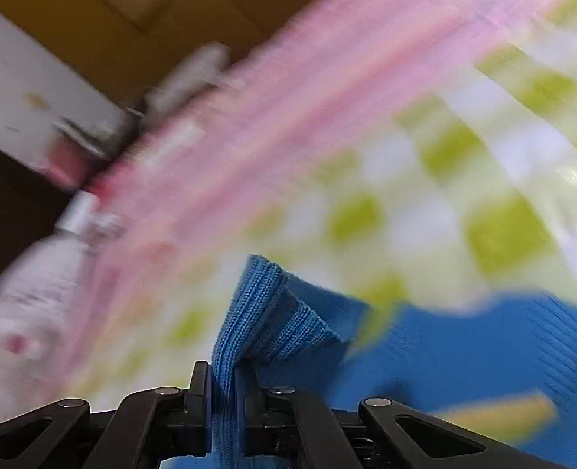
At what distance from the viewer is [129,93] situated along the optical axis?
2113 millimetres

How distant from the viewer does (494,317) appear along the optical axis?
0.762ft

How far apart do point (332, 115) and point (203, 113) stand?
1.875ft

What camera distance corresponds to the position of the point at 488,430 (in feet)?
0.649

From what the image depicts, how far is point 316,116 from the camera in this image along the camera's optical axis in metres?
0.606

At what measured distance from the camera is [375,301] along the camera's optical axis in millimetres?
321

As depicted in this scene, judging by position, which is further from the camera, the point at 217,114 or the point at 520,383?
the point at 217,114

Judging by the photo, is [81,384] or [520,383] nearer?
[520,383]

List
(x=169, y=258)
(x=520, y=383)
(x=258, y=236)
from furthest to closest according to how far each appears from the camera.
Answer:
1. (x=169, y=258)
2. (x=258, y=236)
3. (x=520, y=383)

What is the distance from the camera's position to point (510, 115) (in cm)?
33.6

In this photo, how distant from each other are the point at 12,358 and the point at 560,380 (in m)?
0.729

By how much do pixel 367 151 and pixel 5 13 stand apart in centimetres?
222.8

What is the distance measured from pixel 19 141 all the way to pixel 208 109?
952 mm

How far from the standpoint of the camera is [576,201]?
0.247 metres

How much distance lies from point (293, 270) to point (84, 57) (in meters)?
2.077

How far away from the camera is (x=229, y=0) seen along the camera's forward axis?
185.3 cm

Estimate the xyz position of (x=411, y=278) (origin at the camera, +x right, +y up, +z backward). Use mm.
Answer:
(90, -30, -311)

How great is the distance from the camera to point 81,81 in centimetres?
202.3

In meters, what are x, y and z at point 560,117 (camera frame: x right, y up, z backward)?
(0.218, 0.094, -0.294)

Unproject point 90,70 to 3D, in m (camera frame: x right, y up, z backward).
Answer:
(-0.990, 0.867, -2.005)

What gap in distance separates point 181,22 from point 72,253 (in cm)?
152.7

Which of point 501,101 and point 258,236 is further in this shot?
point 258,236

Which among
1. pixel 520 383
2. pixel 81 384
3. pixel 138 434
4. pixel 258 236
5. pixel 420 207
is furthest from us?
pixel 81 384
